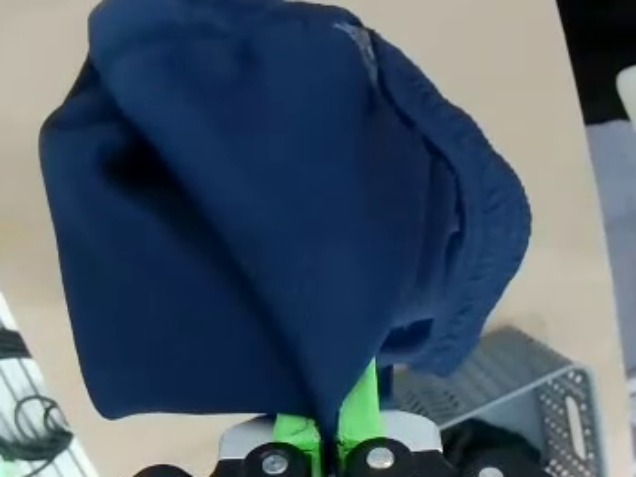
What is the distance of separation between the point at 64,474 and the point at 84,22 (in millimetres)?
560

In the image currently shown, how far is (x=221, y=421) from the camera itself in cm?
64.5

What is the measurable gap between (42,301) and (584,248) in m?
0.554

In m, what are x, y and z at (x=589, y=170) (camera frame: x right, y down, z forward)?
(0.286, -0.073, 0.660)

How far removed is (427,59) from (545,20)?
0.134 m

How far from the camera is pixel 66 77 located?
53.4cm

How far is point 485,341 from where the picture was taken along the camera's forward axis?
0.672m

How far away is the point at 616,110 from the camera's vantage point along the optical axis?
83.0 cm

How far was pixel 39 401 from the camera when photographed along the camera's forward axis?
740mm

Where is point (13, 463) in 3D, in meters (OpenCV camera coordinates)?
(-0.386, 0.282, 0.748)

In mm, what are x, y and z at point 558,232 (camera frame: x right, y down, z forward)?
(253, -7, 669)

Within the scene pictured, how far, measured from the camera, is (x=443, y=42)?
59.3 centimetres

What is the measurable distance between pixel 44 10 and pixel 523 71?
44.9 cm

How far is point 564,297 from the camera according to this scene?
0.692m

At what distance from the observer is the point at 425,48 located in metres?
0.592

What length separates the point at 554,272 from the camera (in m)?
0.682

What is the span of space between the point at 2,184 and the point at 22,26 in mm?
140

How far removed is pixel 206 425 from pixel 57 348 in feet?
0.545
